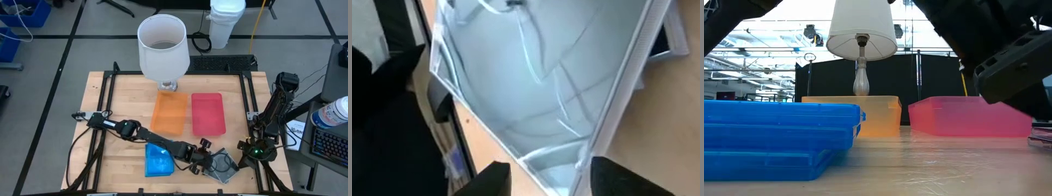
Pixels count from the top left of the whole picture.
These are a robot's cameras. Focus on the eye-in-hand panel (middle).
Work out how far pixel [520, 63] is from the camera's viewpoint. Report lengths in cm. Its depth is about 12.7 centimetres.
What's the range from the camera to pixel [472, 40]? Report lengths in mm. I'd estimate 151 millimetres.
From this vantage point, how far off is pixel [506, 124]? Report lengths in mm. Roughly 140 millimetres from the viewpoint.
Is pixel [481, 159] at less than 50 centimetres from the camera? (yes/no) Yes.
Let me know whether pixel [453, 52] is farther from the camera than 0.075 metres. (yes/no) Yes.
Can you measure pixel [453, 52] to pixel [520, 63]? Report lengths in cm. They're about 5.2 centimetres apart.
